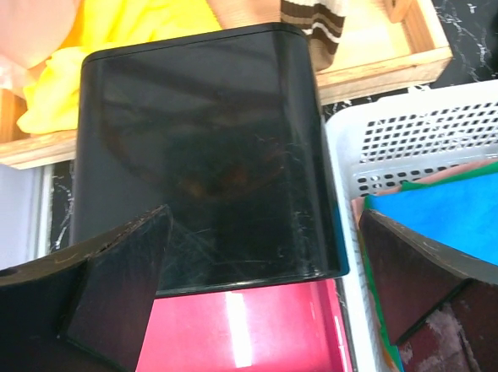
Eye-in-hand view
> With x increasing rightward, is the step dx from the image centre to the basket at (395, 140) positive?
Yes
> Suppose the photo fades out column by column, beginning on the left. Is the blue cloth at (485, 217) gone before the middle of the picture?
No
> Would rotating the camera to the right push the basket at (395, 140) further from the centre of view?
No
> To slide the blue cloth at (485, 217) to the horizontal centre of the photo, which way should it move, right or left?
Left
